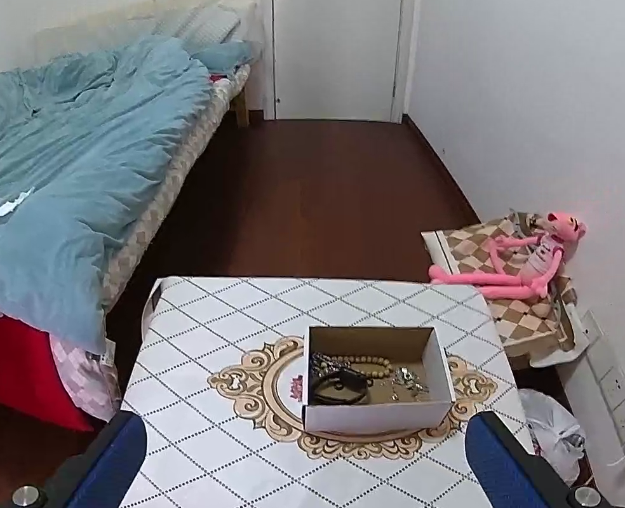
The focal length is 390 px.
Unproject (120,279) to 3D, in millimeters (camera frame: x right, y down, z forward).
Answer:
(-390, 45, 727)

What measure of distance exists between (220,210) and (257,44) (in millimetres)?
1193

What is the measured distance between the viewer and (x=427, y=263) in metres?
1.453

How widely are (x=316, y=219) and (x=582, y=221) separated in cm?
105.5

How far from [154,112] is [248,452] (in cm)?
98.5

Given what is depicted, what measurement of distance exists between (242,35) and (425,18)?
1088 millimetres

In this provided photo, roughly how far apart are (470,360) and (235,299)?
1.294 feet

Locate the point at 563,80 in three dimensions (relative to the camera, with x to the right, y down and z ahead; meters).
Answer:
(0.725, -0.531, 0.887)

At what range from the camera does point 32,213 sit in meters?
0.553

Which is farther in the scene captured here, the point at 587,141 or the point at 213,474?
the point at 587,141

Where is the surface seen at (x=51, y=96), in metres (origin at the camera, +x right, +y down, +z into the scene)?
(-1.309, -0.851, 1.554)

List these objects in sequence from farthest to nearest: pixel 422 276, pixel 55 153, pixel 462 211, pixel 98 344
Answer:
pixel 462 211 → pixel 422 276 → pixel 55 153 → pixel 98 344

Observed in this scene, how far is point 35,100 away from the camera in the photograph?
1.526m

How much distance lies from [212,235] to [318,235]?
426 millimetres

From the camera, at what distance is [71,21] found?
188.0 cm

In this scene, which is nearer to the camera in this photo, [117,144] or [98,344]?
[98,344]

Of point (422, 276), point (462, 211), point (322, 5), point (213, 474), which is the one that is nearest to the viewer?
point (213, 474)

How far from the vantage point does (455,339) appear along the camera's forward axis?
0.584 metres

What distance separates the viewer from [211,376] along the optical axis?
521 mm

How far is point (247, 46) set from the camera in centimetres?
201.5

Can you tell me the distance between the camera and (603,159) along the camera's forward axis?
76.3cm

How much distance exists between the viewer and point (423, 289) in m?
0.672

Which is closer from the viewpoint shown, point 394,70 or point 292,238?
point 292,238
